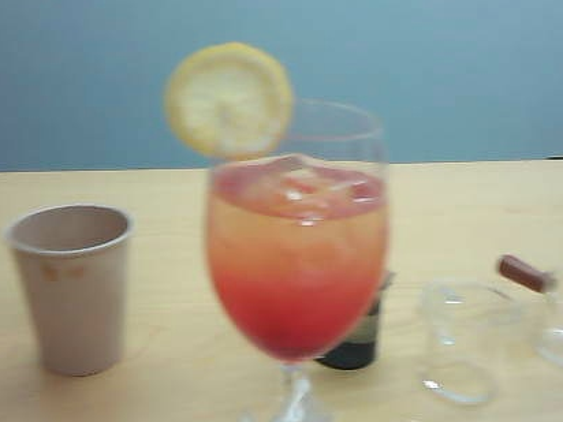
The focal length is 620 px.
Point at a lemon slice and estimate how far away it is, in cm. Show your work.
Location: (227, 92)
Endpoints: (164, 100), (291, 100)
Apparent size = 291 - 164 = 127 px
Real size: about 5.0 cm
Distance from the camera = focal length * real size / apparent size = 620 * 5.0 / 127 = 24.4 cm
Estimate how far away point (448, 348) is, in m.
0.457
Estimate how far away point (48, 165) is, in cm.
81.9
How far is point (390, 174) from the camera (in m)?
0.797
